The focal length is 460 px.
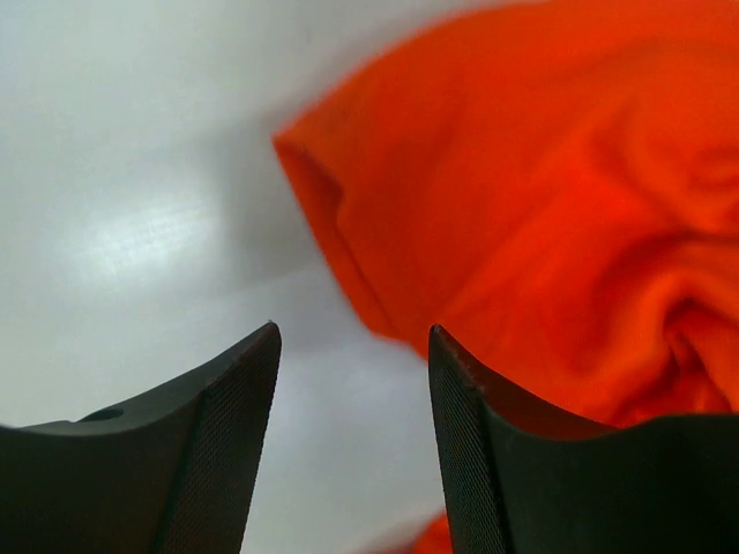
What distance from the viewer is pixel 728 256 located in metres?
0.203

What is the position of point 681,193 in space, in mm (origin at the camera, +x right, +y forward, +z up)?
(136, 195, 38)

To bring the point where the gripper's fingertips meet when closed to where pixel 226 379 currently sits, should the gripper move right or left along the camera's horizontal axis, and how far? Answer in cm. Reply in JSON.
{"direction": "left", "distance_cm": 2.5}

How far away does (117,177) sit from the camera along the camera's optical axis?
166 mm

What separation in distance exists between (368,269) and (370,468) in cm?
10.2

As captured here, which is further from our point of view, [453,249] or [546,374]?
[546,374]

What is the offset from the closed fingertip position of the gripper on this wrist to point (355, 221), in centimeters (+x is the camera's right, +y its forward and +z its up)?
(0.0, 3.3, 4.1)

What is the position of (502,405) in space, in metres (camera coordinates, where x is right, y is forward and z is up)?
(0.024, 0.083, -0.023)

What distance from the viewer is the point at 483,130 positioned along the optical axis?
18.1 cm

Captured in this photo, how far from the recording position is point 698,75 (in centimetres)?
18.6

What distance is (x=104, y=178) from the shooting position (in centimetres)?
16.5

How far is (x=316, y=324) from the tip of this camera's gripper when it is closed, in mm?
49

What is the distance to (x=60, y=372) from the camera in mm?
183

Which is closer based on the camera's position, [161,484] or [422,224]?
[161,484]

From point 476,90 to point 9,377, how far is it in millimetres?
218

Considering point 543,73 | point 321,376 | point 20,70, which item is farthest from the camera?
point 321,376

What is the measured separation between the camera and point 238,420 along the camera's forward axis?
0.103 metres

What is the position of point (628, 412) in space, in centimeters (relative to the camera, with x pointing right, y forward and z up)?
(13.0, 22.6, -6.6)

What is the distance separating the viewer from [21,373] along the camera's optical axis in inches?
7.09

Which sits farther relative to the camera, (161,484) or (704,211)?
(704,211)

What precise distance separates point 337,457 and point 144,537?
0.522ft

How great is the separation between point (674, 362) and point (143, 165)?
0.250 metres

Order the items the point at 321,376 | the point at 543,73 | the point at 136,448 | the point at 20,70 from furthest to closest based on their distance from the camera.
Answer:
the point at 321,376 → the point at 543,73 → the point at 20,70 → the point at 136,448

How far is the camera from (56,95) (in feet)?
0.509

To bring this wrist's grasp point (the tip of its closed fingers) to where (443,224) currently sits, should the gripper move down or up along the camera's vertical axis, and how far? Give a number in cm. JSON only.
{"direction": "up", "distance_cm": 4.0}

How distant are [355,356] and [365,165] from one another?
8.3 centimetres

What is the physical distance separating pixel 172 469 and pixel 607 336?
20.1 centimetres
